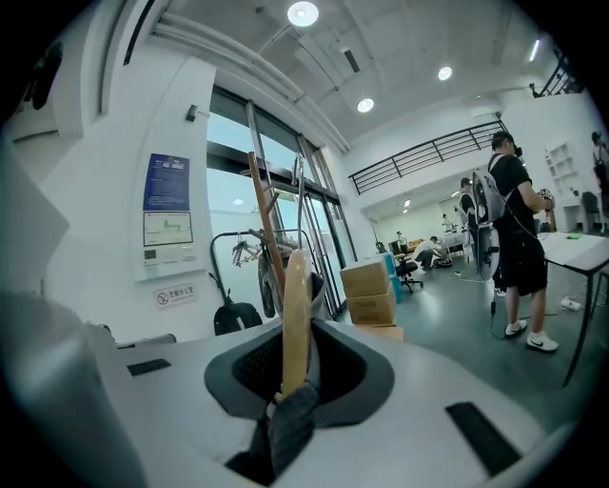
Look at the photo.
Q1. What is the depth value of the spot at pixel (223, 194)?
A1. roughly 141 centimeters

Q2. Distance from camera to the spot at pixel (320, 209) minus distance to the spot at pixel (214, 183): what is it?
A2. roughly 165 centimeters

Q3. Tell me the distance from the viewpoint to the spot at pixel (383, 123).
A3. roughly 362 centimeters

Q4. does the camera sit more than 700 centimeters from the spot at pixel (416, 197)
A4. no

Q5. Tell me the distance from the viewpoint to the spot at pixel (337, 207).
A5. roughly 390 centimeters

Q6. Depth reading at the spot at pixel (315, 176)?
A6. roughly 333 centimeters

